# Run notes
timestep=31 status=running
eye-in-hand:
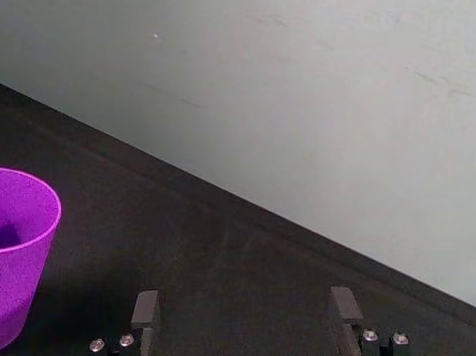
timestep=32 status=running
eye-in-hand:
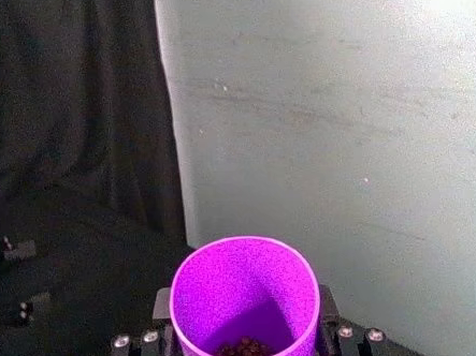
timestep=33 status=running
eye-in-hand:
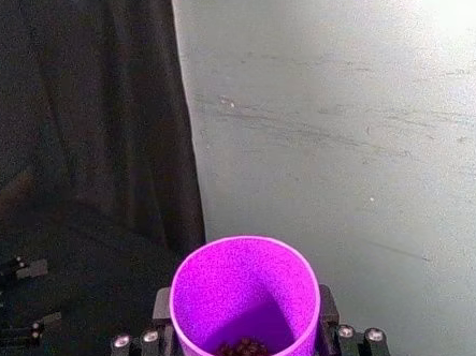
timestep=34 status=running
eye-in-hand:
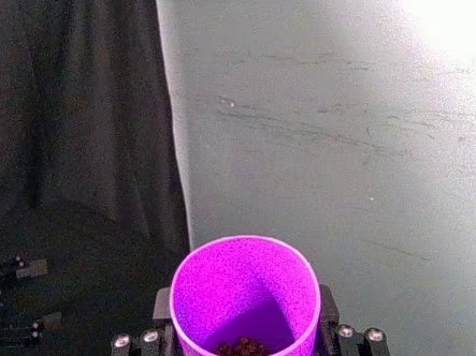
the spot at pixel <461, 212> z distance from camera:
68.9 centimeters
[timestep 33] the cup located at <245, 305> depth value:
17.4 centimeters
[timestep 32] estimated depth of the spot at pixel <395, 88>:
67.6 centimeters
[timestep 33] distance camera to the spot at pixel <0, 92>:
79.0 centimeters
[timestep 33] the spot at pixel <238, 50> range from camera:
85.2 centimeters
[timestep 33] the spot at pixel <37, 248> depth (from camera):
74.9 centimeters
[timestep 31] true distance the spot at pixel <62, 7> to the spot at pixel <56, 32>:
4.9 centimeters
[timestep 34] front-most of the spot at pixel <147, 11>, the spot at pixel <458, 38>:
the spot at pixel <458, 38>
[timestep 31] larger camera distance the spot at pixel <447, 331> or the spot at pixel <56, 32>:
the spot at pixel <56, 32>
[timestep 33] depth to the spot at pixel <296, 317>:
16.7 centimeters
